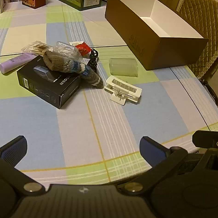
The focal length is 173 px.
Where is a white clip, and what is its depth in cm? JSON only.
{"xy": [123, 89], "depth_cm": 38.4}
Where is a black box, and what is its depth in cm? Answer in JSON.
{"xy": [51, 85], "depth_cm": 35.0}
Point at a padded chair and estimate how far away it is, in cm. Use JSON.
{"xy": [208, 25], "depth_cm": 72.3}
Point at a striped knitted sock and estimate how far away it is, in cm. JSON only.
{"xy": [70, 64], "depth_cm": 34.8}
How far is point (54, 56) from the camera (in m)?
0.348
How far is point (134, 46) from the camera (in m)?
0.516
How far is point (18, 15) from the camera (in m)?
0.639
